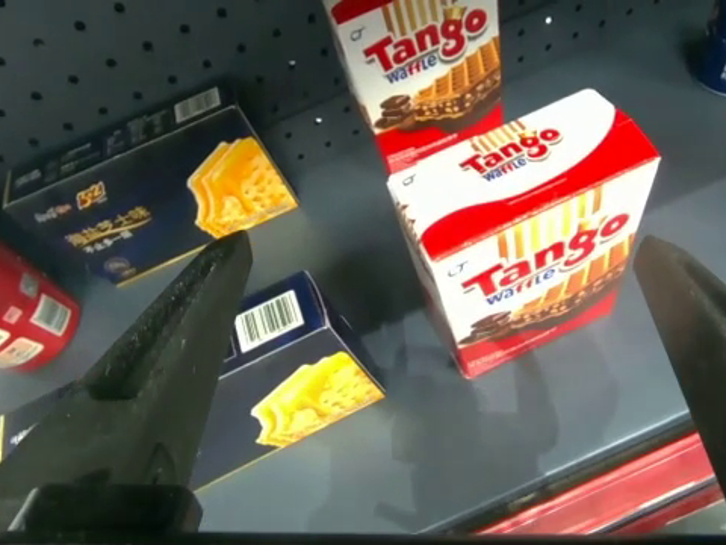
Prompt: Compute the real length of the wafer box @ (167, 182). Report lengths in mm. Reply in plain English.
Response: Around 159 mm long.

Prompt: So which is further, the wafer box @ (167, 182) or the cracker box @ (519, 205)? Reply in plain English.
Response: The wafer box, I'd say.

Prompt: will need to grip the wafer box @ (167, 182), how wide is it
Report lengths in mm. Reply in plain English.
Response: Just about 111 mm.

